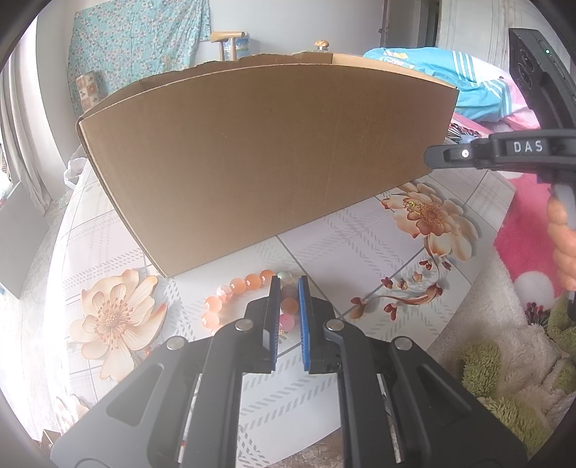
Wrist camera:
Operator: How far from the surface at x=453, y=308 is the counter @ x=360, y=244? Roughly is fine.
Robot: 86 mm.
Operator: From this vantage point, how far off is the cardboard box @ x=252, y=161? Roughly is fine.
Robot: 106 mm.
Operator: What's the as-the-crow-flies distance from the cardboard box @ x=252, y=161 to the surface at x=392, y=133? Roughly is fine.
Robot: 108 mm.
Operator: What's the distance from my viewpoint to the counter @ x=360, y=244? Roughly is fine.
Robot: 156 mm.
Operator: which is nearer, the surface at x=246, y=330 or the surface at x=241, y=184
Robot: The surface at x=246, y=330.
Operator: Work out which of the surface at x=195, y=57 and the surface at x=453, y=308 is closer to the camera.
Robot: The surface at x=453, y=308.
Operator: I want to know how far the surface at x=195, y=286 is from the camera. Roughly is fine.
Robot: 131 mm.
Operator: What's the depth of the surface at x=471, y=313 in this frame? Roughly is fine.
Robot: 110 mm.
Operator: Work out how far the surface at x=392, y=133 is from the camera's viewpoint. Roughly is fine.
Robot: 141 mm.
